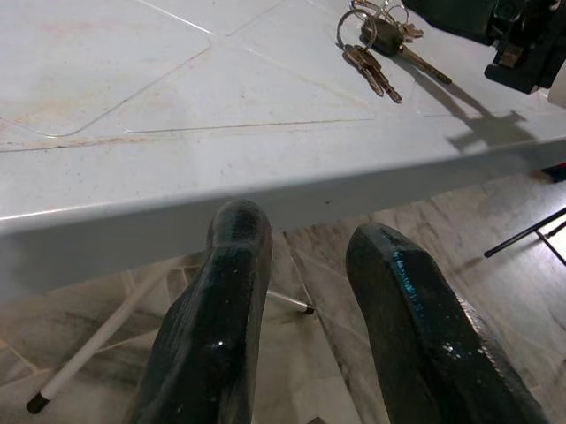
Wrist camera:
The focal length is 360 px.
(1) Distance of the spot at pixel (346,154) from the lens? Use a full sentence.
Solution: The z-distance from the camera to the spot at pixel (346,154) is 171 mm.
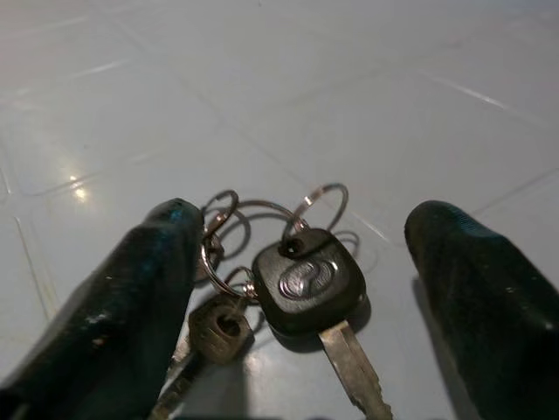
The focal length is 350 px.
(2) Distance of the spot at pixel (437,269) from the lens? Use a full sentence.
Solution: The z-distance from the camera to the spot at pixel (437,269) is 83 mm.
